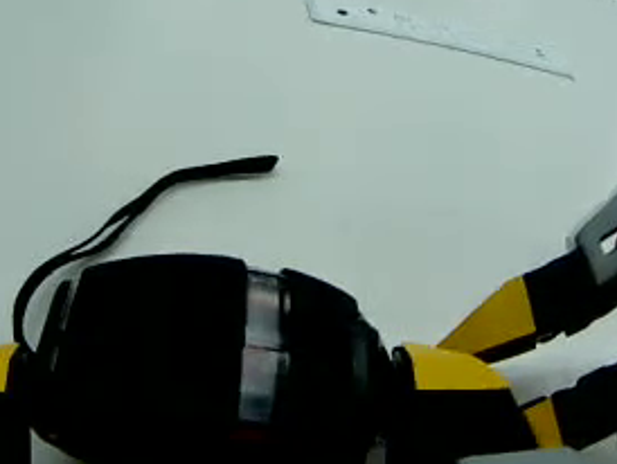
A string stretched from the black case at [179, 334] to the surface at [260, 57] would measure 10.7 in.
A string stretched from the surface at [257, 192] to the surface at [224, 12] would measure 8.1 in.
A string stretched from the surface at [609, 91] to the surface at [604, 97] would measure 1.3 in.
A string stretched from the surface at [530, 176] to the surface at [507, 32] would measure 10.7 in.
The surface at [530, 176] has a depth from the camera of 11.9 in.
Judging by eye, the black case at [179, 334] is 3.7 in from the camera.
From the viewpoint of this photo, the surface at [260, 57] is 12.7 in away.
Measured from the camera, the surface at [609, 91] is 17.9 in away.
